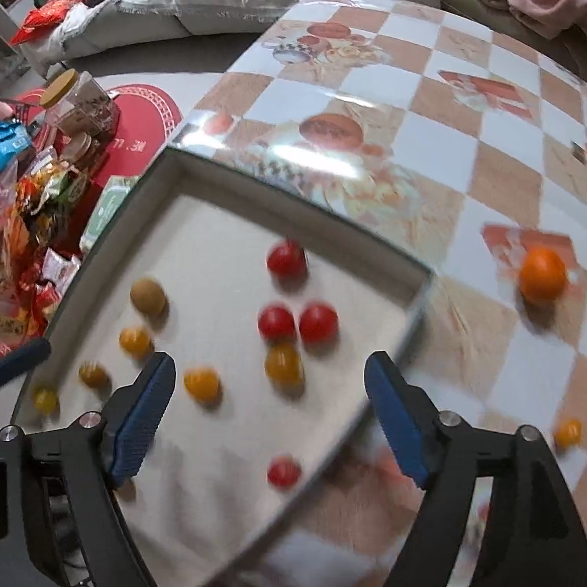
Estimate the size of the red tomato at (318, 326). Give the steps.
Actual size ≈ 2.3 cm
Edge pixels: (318, 302), (318, 343)
Apparent size = 343 − 302 = 41 px
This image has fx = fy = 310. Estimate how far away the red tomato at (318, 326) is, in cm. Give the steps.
Depth = focal length × actual size ÷ apparent size = 310 × 2.3 ÷ 41 = 17.4 cm
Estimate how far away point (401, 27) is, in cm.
24.7
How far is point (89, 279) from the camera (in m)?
0.21
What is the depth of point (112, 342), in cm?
21.1
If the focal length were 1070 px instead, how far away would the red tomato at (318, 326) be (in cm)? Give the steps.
Depth = focal length × actual size ÷ apparent size = 1070 × 2.3 ÷ 41 = 60.0 cm
